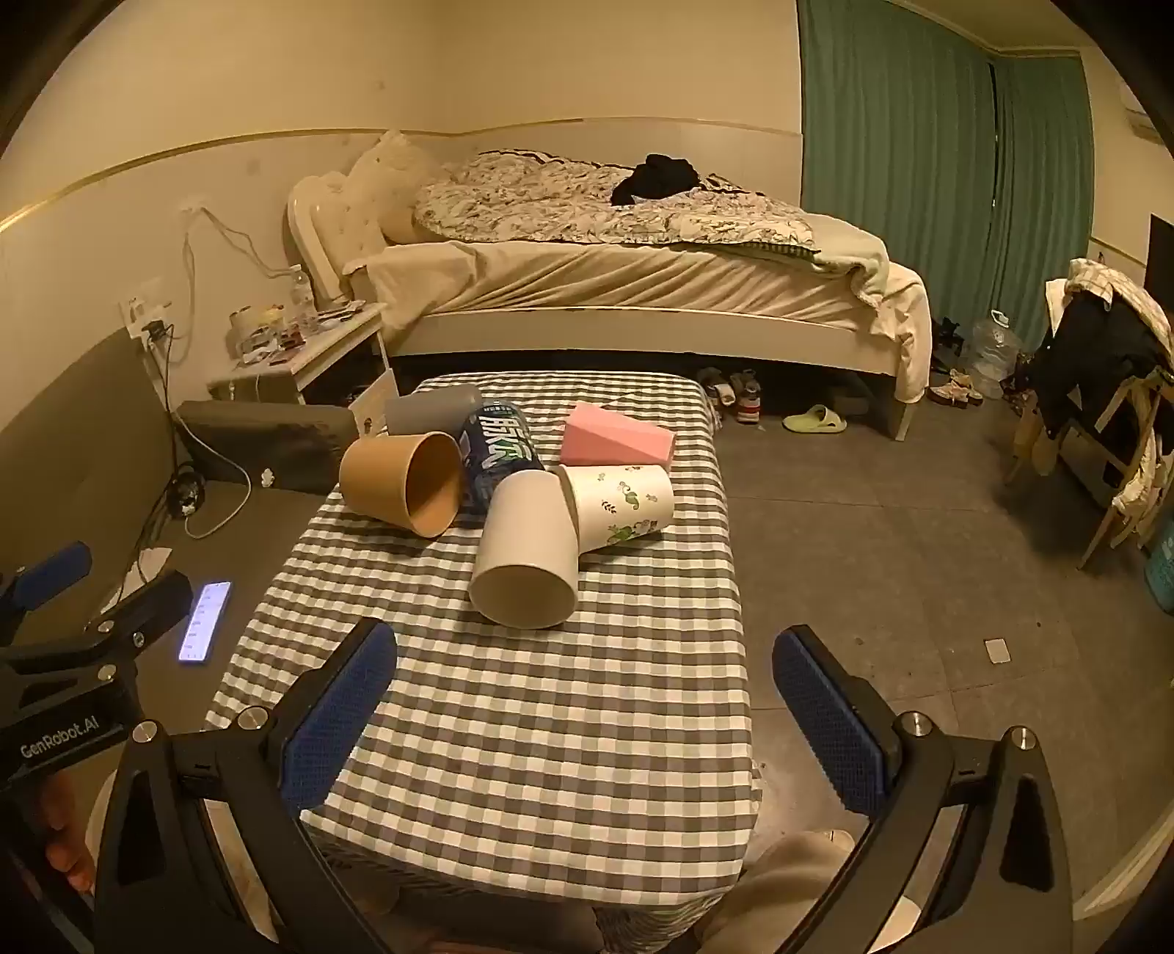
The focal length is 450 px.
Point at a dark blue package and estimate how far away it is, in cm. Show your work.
Location: (495, 442)
Opposite edges: (464, 465), (530, 438)
Apparent size = √((530 − 464)² + (465 − 438)²) = 71 px
Physical size ≈ 6.1 cm
Depth = focal length × physical size / apparent size = 450 × 6.1 / 71 = 38.7 cm
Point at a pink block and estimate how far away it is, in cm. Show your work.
Location: (596, 435)
Opposite edges: (564, 431), (671, 449)
Apparent size = √((671 − 564)² + (449 − 431)²) = 109 px
Physical size ≈ 9.6 cm
Depth = focal length × physical size / apparent size = 450 × 9.6 / 109 = 39.6 cm
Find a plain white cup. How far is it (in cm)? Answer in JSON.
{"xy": [523, 584], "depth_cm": 27.5}
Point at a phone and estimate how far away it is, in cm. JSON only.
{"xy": [213, 594], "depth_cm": 54.9}
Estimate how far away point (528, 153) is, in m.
1.750
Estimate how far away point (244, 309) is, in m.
0.917
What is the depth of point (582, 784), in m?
0.219
